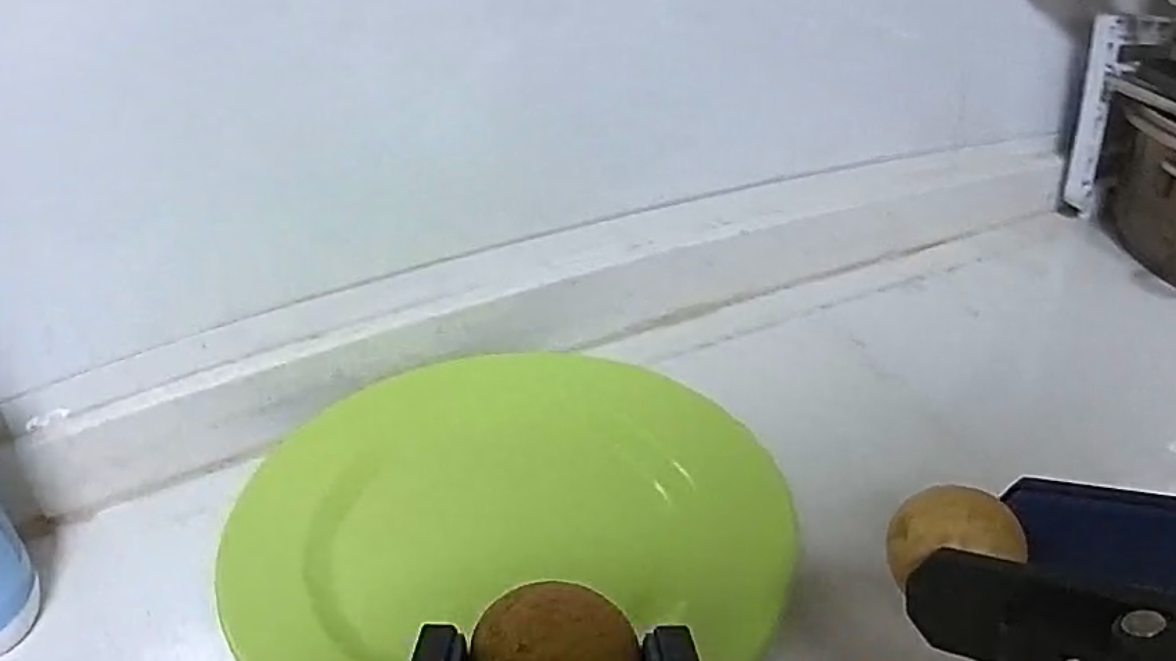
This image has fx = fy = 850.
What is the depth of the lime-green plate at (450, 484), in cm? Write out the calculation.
True span ≈ 22.0 cm
Edges: (216, 563), (791, 507)
Apparent span = √((791 - 216)² + (563 - 507)²) = 578 px
Depth = focal length × true span / apparent span = 850 × 22.0 / 578 = 32.4 cm
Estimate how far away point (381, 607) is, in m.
0.304
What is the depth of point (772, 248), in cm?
46.5
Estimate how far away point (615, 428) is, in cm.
36.8
